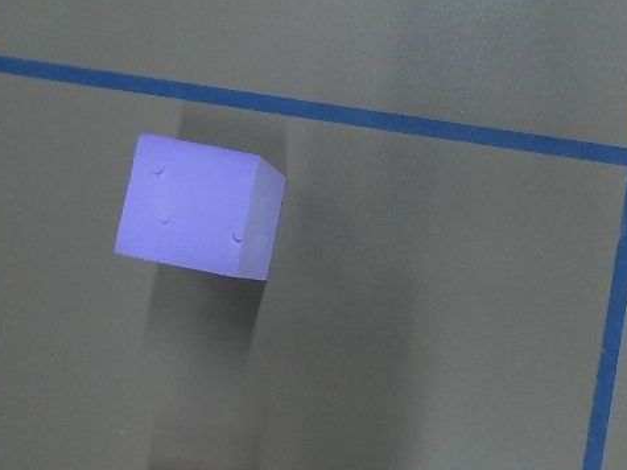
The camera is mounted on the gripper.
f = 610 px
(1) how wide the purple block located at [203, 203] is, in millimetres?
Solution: 77 millimetres
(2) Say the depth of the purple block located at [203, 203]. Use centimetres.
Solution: 29.1 centimetres
